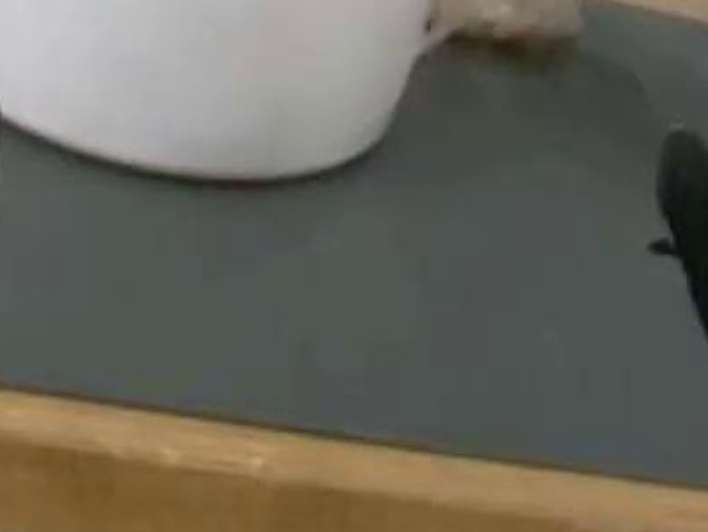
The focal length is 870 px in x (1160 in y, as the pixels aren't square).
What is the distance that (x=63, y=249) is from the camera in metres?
0.236

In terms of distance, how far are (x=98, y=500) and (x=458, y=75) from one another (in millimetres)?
265

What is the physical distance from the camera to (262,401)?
0.217m

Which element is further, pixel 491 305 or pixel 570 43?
pixel 570 43

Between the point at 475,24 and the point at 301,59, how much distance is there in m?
0.196

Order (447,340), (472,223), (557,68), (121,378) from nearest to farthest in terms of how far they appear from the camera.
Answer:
(121,378), (447,340), (472,223), (557,68)

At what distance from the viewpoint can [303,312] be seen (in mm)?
247

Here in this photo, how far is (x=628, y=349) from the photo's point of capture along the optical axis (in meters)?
0.278

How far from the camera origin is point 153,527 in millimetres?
210

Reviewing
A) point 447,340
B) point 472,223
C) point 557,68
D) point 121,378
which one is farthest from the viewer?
point 557,68

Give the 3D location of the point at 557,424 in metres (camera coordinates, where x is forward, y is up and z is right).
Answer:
(0.244, -0.031, 0.054)

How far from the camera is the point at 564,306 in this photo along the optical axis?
0.285 m

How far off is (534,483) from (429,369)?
0.115 ft

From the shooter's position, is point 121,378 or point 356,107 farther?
point 356,107

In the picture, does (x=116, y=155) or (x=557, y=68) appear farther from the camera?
(x=557, y=68)

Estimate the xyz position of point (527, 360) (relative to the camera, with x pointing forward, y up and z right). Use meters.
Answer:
(0.260, -0.020, 0.049)

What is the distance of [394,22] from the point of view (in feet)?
0.947

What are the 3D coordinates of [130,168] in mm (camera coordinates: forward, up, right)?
(277, 24, -73)

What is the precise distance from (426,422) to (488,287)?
0.063m

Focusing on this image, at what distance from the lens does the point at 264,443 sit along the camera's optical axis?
21.0 cm

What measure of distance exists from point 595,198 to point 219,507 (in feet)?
0.662

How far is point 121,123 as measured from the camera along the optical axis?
0.262 meters
